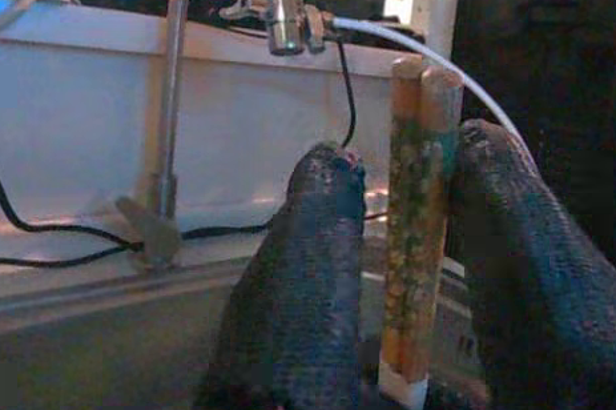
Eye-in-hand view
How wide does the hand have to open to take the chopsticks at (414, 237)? Just about 1cm.
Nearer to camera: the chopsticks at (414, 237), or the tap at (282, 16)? The chopsticks, it seems.
